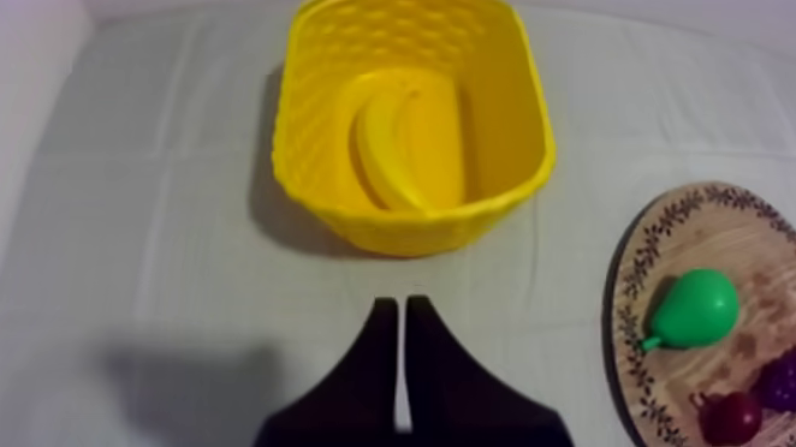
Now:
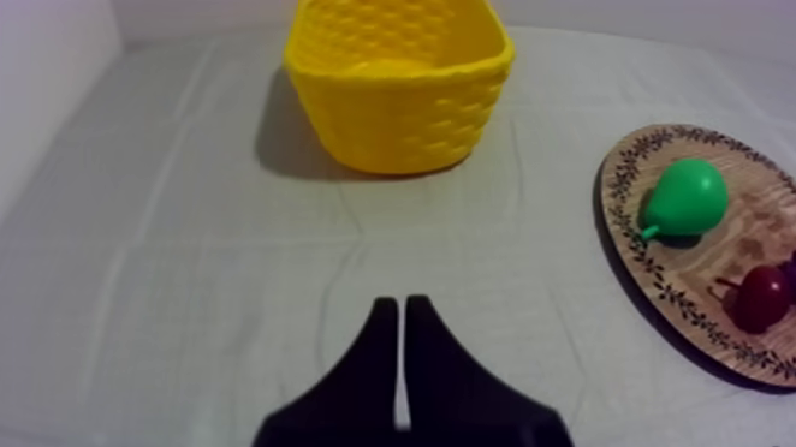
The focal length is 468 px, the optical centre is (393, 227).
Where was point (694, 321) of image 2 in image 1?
[666, 437]
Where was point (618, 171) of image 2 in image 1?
[637, 256]
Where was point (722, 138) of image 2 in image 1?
[752, 201]
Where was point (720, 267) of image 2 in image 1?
[709, 370]
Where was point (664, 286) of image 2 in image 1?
[649, 401]
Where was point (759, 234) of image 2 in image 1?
[757, 328]
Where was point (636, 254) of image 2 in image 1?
[632, 365]
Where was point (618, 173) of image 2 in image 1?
[637, 260]
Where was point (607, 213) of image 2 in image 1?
[615, 316]
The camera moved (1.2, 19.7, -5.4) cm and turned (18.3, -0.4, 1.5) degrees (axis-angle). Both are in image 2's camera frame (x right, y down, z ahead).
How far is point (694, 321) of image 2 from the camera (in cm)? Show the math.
Match in image 1: (666, 437)
Lens distortion: too large to triangulate
Depth ~ 30.2 cm
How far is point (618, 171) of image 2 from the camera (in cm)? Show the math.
Match in image 1: (637, 256)
Lens distortion: too large to triangulate
Depth ~ 41.4 cm
